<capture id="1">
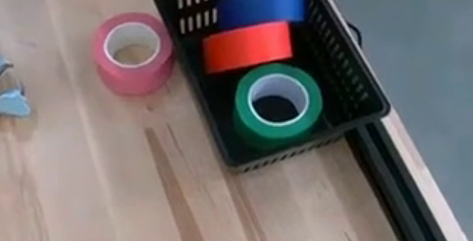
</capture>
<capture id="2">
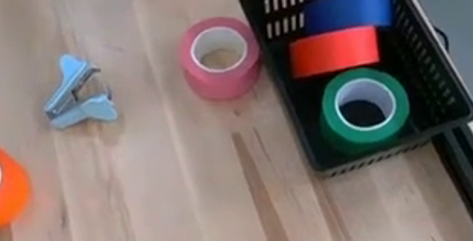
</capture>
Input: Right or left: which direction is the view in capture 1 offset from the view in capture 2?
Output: right
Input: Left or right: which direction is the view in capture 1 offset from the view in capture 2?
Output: right
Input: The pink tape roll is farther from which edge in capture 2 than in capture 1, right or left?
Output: left
